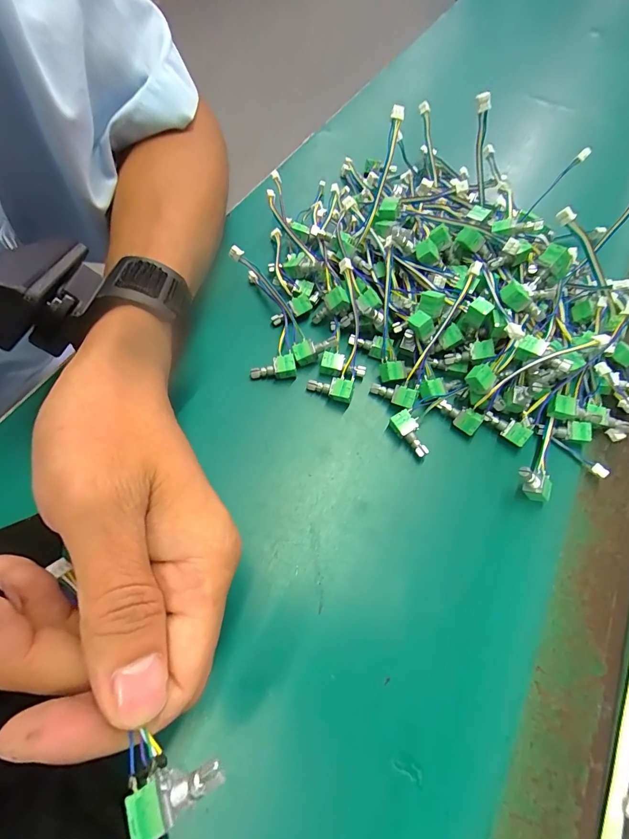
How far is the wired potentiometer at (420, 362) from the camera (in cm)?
22.9
